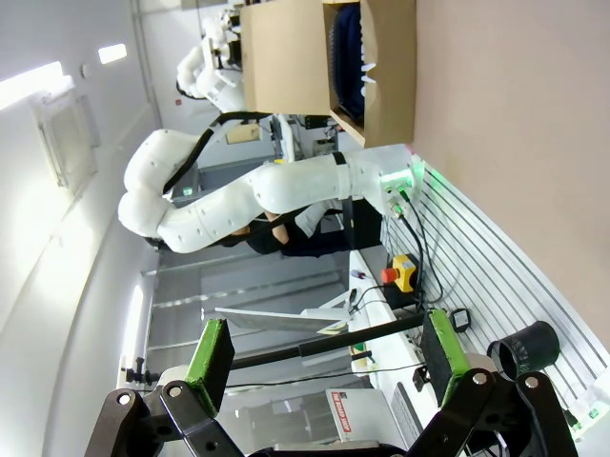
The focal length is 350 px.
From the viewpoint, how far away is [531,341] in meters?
0.44

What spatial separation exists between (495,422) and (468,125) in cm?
38.4

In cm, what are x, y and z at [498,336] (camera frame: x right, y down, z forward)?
(38.4, 20.2, 59.5)

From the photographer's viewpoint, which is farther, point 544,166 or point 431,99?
point 431,99

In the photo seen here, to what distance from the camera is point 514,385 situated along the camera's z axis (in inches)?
3.46

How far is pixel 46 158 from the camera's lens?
2.08m

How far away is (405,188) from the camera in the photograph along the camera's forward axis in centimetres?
83.3

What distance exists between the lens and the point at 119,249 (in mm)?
3297

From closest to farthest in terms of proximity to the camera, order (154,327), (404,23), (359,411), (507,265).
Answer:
(404,23) → (507,265) → (359,411) → (154,327)

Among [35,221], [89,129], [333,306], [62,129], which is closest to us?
[333,306]

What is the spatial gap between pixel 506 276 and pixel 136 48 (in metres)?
5.09

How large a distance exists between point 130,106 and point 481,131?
14.498 ft

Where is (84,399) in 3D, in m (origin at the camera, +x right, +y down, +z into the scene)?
(-1.744, 1.300, 2.125)

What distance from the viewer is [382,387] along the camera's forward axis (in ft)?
3.50

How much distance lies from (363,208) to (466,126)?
197.6 cm

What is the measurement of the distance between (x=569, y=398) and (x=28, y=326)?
2612 mm

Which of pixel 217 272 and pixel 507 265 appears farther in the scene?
pixel 217 272

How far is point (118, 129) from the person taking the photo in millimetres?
3447

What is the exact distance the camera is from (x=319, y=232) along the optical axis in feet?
10.51

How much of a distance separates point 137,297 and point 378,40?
145.38 inches

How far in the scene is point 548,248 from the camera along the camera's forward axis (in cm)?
29.0

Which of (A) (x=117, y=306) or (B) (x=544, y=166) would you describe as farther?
(A) (x=117, y=306)

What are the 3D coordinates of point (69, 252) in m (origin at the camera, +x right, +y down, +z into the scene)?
(-1.907, 0.144, 2.349)
